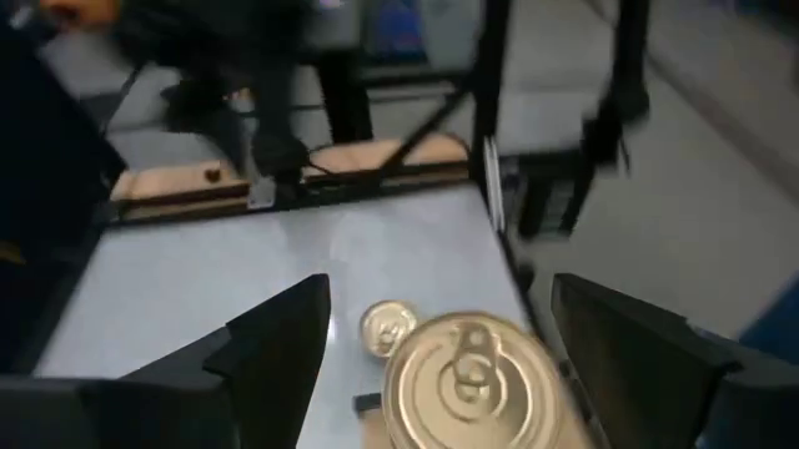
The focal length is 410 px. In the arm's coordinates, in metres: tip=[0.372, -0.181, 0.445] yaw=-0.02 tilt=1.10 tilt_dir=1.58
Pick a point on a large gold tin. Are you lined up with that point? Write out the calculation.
Large gold tin: at (475, 379)
Going straight down, the gripper lands at: (437, 421)
Gap right in the picture ≈ 0.019 m
Gap up in the picture ≈ 0.017 m
Picture right, in the arm's axes = (cos(yaw), sin(yaw)) = (cos(-0.02), sin(-0.02)) = (1.000, -0.020)
Picture up, in the arm's axes = (-sin(yaw), cos(yaw)) = (0.020, 1.000)
Move = gap right · picture right + gap up · picture up = 0.019 · (1.000, -0.020) + 0.017 · (0.020, 1.000) = (0.019, 0.017) m
New position = tip + move = (0.372, -0.181) + (0.019, 0.017) = (0.391, -0.164) m
Distance to move = √(0.019² + 0.017²) = 0.025 m
Lined up (within 0.02 m)? 0.025 ≥ 0.02, so no
